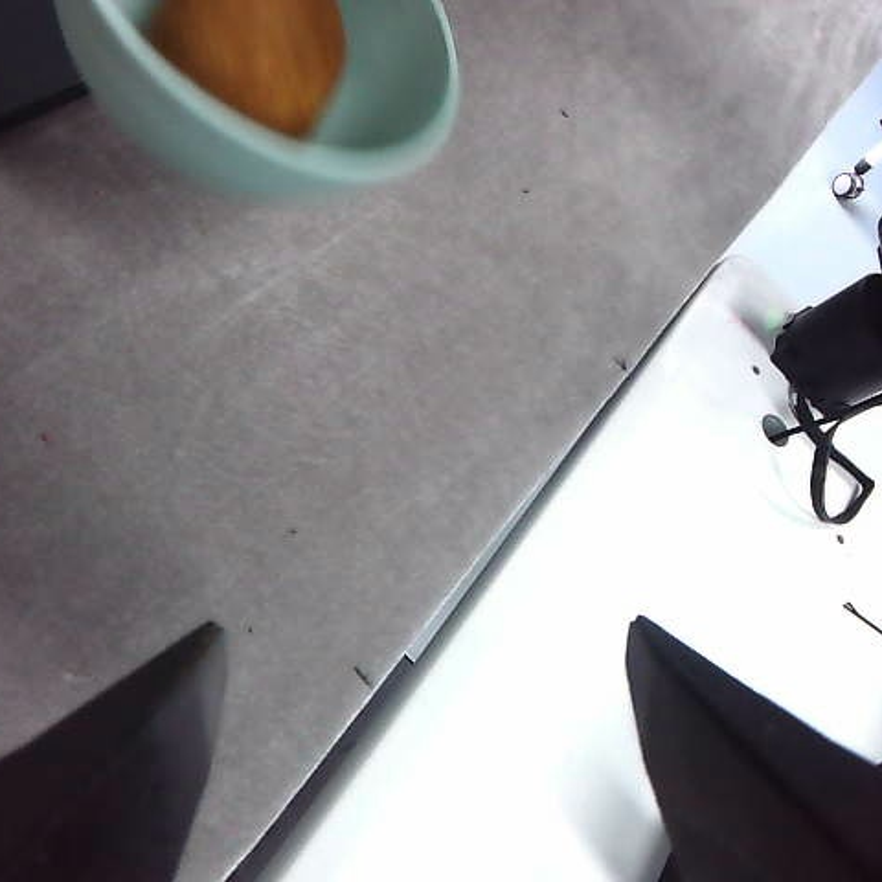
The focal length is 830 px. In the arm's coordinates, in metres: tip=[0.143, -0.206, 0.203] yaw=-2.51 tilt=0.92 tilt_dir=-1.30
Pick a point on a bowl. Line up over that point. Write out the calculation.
Bowl: pixel (197, 138)
Where the gripper would land: (194, 772)
Offset right in the picture ≈ -0.039 m
Offset up in the picture ≈ 0.161 m
Picture right, in the arm's axes = (cos(yaw), sin(yaw)) = (cos(-2.51), sin(-2.51)) = (-0.807, -0.590)
Picture up, in the arm's axes = (-sin(yaw), cos(yaw)) = (0.590, -0.807)
Move = offset right * picture right + offset up * picture up = -0.039 * (-0.807, -0.590) + 0.161 * (0.590, -0.807) = (0.126, -0.107) m
New position = tip + move = (0.143, -0.206) + (0.126, -0.107) = (0.269, -0.313) m
Length of the move = sqrt(0.126^2 + (-0.107)^2) = 0.165 m
Already lined up (within 0.02 m)? 0.165 >= 0.02, so no
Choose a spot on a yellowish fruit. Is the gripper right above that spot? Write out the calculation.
Yellowish fruit: pixel (252, 56)
Where the gripper would land: (194, 772)
Offset right in the picture ≈ -0.026 m, after correcting for the viewing angle (in raw pixels, the point is right of the landing spot)
Offset up in the picture ≈ 0.208 m
Picture right, in the arm's axes = (cos(yaw), sin(yaw)) = (cos(-2.51), sin(-2.51)) = (-0.807, -0.590)
Picture up, in the arm's axes = (-sin(yaw), cos(yaw)) = (0.590, -0.807)
Move = offset right * picture right + offset up * picture up = -0.026 * (-0.807, -0.590) + 0.208 * (0.590, -0.807) = (0.144, -0.153) m
New position = tip + move = (0.143, -0.206) + (0.144, -0.153) = (0.287, -0.359) m
Length of the move = sqrt(0.144^2 + (-0.153)^2) = 0.210 m
Lined up (within 0.02 m)? 0.210 >= 0.02, so no
